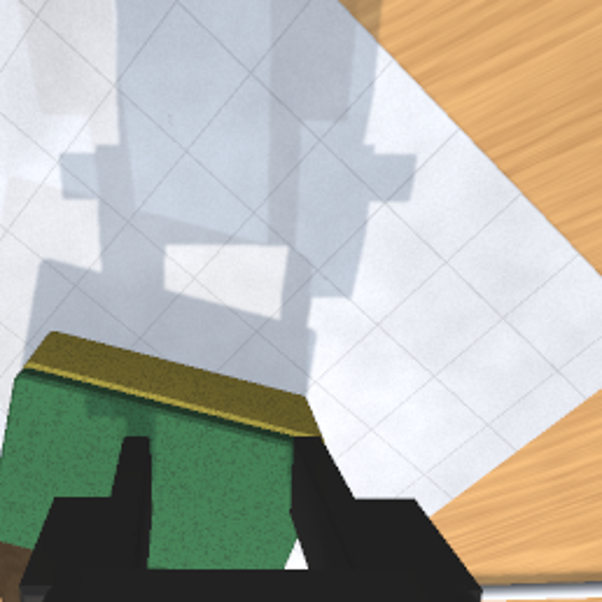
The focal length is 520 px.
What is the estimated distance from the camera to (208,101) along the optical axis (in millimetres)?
144

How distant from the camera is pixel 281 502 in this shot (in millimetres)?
145

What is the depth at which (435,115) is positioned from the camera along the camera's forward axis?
0.158 m

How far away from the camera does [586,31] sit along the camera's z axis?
0.526ft

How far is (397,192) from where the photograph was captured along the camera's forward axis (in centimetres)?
16.2

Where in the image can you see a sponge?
(192, 432)
